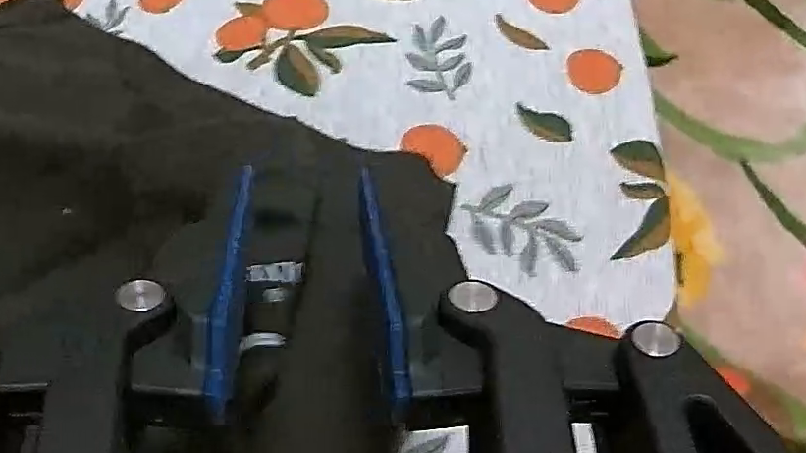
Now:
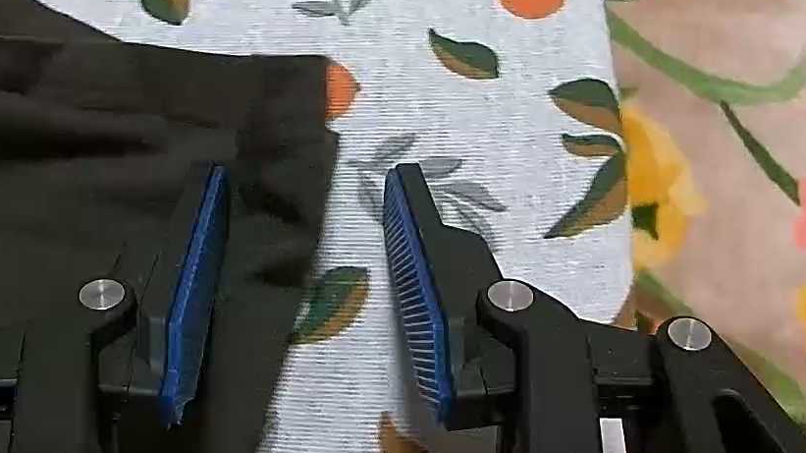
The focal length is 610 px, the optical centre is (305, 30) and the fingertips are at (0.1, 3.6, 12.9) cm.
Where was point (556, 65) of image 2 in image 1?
[614, 130]
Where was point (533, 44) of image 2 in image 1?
[597, 114]
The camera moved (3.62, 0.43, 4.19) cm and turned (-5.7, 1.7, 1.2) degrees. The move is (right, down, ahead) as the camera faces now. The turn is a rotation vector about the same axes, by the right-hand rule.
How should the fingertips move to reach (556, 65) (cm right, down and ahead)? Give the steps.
Same point in image 1: (614, 130)
Lens distortion: too large to triangulate
Depth ≈ 16.4 cm
Right of the camera ≈ 7.2 cm
Down from the camera ≈ 1.0 cm
Offset = (right, down, depth) − fingertips = (7.2, 1.0, 16.4) − (0.1, 3.6, 12.9) = (7.1, -2.6, 3.5) cm
Would the fingertips close on that exact spot? no
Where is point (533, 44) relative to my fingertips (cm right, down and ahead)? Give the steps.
Same point in image 1: (597, 114)
Lens distortion: too large to triangulate
Depth ≈ 17.0 cm
Right of the camera ≈ 6.7 cm
Down from the camera ≈ 0.4 cm
Offset = (right, down, depth) − fingertips = (6.7, 0.4, 17.0) − (0.1, 3.6, 12.9) = (6.6, -3.2, 4.1) cm
Would the fingertips close on that exact spot? no
